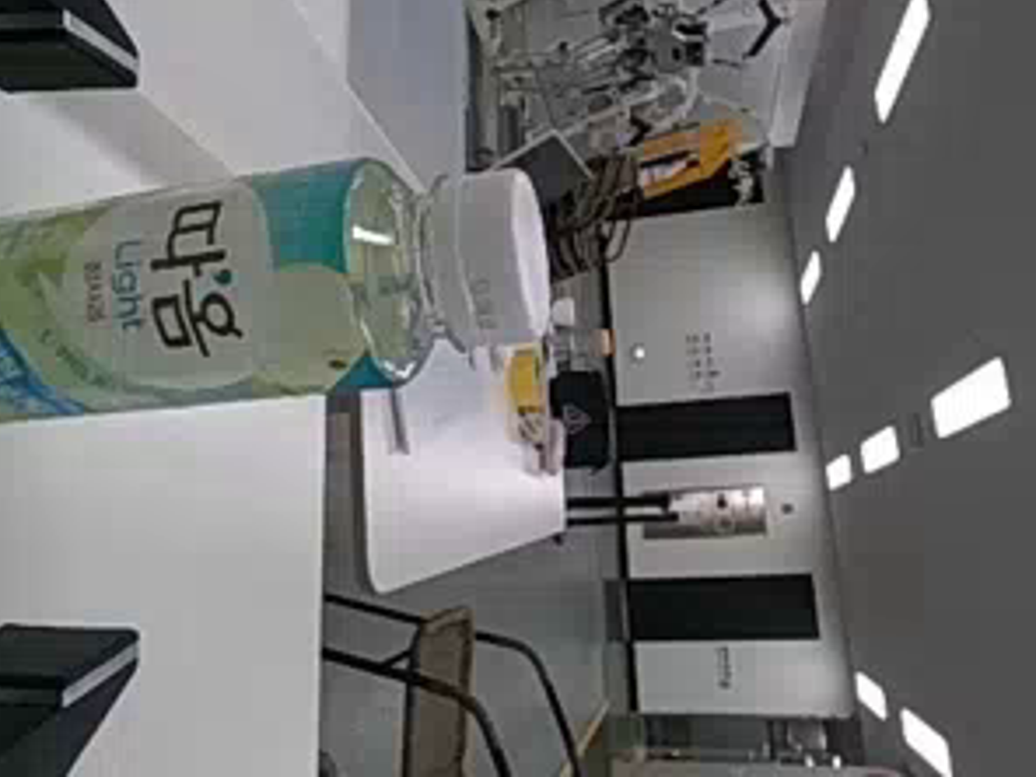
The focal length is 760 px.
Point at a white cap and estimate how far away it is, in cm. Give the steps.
Location: (491, 274)
Edge pixels: (480, 177), (497, 344)
Apparent size = sqrt((497 - 480)**2 + (344 - 177)**2) = 168 px
Real size ~ 3.7 cm
Distance from the camera = focal length * real size / apparent size = 760 * 3.7 / 168 = 16.7 cm
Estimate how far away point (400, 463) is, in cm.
86.3
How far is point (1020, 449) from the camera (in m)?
3.81
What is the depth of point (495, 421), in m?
1.29
